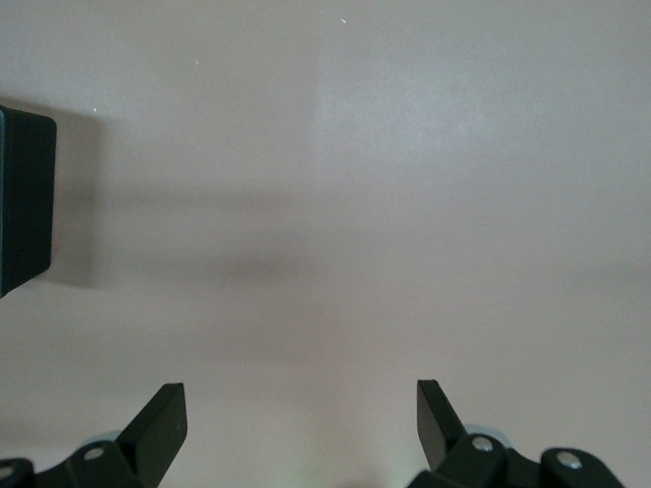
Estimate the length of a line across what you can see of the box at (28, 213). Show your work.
Physical size ≈ 21.9 cm
Endpoints: (28, 113), (28, 281)
Size in pixels = 281 - 113 = 168 px
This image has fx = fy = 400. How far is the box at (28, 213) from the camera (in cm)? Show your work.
Depth = focal length × physical size / size in pixels = 400 × 21.9 / 168 = 52.1 cm
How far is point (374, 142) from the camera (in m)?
0.535
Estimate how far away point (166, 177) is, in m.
0.549
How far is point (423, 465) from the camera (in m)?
0.654
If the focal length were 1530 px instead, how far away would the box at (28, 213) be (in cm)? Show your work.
Depth = focal length × physical size / size in pixels = 1530 × 21.9 / 168 = 199.4 cm
